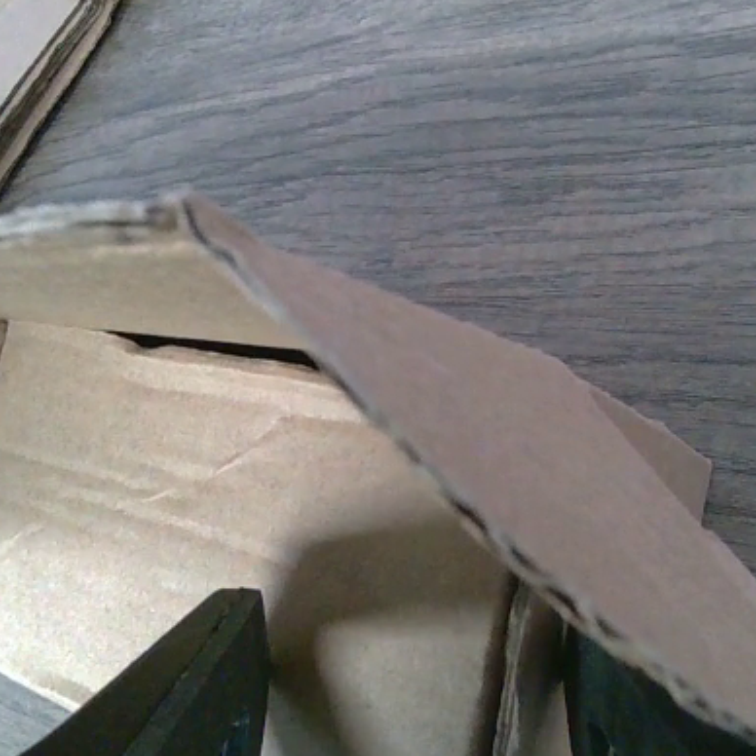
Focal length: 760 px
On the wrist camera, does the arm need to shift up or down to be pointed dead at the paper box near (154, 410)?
up
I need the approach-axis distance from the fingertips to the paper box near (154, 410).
about 3.1 cm
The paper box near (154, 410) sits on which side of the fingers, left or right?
left
